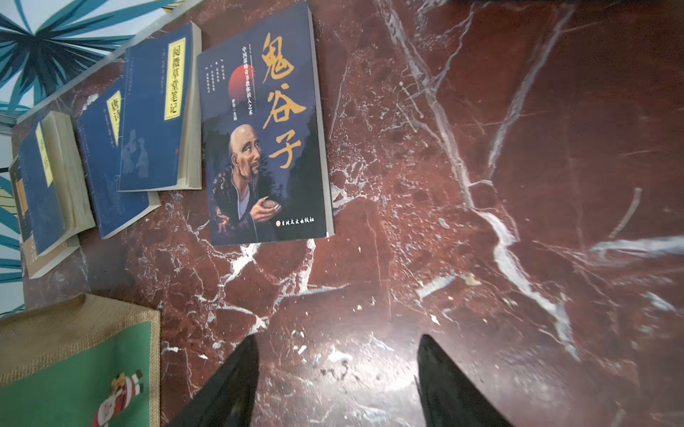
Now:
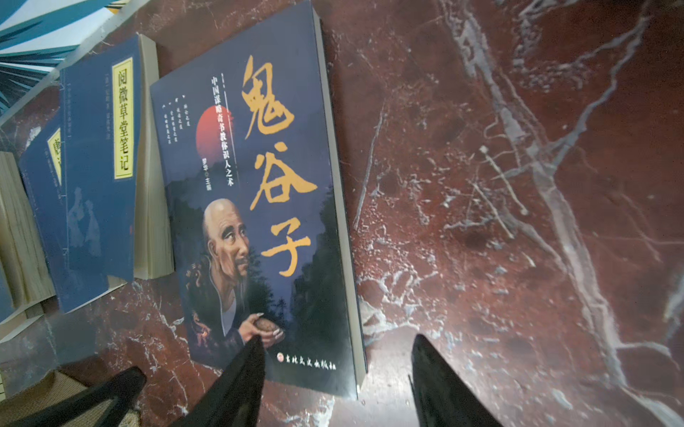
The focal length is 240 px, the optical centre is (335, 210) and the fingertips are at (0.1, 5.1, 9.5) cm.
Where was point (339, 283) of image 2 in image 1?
[317, 165]
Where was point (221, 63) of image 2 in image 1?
[249, 38]
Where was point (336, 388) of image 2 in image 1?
[315, 233]
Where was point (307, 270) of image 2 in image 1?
[298, 162]
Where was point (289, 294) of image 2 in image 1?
[286, 179]
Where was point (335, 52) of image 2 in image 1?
[320, 32]
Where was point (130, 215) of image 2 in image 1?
[176, 142]
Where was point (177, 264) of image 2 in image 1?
[206, 178]
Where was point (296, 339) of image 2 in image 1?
[289, 208]
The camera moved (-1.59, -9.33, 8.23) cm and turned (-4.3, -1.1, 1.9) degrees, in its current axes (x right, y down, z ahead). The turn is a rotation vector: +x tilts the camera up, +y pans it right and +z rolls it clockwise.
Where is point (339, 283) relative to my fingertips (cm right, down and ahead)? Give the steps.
Same point in image 1: (317, 165)
Lens distortion: small, but non-square pixels can throw off triangulation
Estimated depth ~ 13.7 cm
Right of the camera ~ 0.2 cm
Down from the camera ~ 3.9 cm
From the fingertips = (right, down, depth) - fingertips = (0.2, 3.9, 13.7) - (0.1, 5.1, 9.5) = (0.1, -1.2, 4.2) cm
Is that point where the fingertips would close? no
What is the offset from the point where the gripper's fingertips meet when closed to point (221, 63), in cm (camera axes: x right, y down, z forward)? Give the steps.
Same point in image 1: (249, 38)
Lens distortion: small, but non-square pixels can throw off triangulation
Estimated depth ~ 16.1 cm
Right of the camera ~ -7.7 cm
Down from the camera ~ -9.1 cm
From the fingertips = (right, down, depth) - fingertips = (-7.7, -9.1, 16.1) - (0.1, 5.1, 9.5) = (-7.8, -14.2, 6.6) cm
Is that point where the fingertips would close? no
